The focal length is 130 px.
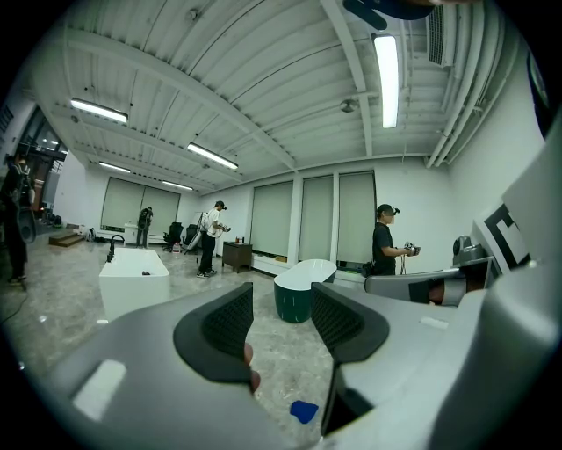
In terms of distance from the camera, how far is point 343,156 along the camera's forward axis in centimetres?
240.3

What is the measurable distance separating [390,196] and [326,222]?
1384 millimetres

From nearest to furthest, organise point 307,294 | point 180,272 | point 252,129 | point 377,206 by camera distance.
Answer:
point 307,294, point 252,129, point 377,206, point 180,272

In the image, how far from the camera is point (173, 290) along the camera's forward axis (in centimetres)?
162.8

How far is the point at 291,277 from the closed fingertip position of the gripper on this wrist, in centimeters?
190.3

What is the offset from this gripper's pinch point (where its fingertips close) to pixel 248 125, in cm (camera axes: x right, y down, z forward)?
(-55.3, -155.4, 166.9)

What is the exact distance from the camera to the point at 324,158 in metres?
2.620

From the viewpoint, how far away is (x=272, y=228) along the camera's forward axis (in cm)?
354.8

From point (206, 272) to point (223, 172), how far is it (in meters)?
2.635

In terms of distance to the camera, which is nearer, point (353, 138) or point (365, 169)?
point (353, 138)

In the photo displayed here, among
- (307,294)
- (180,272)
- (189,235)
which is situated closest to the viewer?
(307,294)

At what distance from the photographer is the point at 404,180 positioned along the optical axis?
1.910 m

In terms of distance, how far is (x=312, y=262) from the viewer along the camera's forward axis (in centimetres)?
235.7

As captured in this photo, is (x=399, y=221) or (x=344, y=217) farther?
(x=344, y=217)

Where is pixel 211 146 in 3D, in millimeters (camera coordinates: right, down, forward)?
(-1568, -1613, 2434)

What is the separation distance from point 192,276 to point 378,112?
4413mm

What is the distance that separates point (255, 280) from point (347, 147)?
3371 mm

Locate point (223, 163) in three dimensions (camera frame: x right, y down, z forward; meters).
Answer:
(-1.289, -1.239, 2.563)

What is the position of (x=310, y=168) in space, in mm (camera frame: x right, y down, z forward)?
(643, -1261, 3023)

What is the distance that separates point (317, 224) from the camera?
2894mm

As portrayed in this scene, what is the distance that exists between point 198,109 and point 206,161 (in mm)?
1664

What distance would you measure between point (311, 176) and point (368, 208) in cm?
147.4

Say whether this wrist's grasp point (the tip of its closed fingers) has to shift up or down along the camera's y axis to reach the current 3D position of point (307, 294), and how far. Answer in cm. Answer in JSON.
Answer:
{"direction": "down", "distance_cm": 77.7}

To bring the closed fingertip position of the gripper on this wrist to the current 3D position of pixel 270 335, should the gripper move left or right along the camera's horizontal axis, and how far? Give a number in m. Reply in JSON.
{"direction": "left", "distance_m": 0.143}

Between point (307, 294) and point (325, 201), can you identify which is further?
point (325, 201)

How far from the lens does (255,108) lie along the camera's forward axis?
1567mm

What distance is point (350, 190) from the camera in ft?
8.409
